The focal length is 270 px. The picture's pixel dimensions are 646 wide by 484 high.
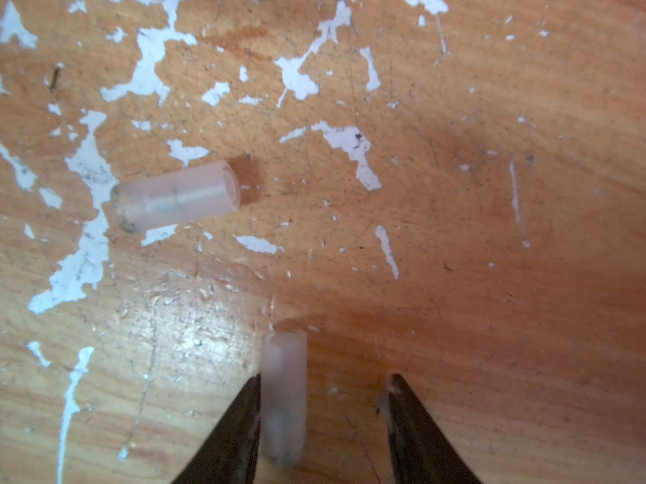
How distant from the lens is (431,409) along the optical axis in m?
0.100

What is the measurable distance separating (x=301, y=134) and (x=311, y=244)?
37 mm

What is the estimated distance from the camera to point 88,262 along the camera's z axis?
9.9 cm

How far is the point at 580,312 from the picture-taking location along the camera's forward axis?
0.100 metres

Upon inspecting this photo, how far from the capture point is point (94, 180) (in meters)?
0.098

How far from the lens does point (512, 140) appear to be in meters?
0.098

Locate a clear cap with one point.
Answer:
(284, 398)

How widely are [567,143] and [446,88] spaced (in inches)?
1.92

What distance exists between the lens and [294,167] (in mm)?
98

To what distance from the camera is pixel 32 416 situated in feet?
0.329

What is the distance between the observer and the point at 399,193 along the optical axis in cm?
9.8

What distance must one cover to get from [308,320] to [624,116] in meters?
0.136

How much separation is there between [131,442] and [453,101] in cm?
16.5

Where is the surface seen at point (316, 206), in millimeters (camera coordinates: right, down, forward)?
(-2, -12, 98)

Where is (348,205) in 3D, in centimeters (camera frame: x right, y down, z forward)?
(0.9, -1.3, 9.8)
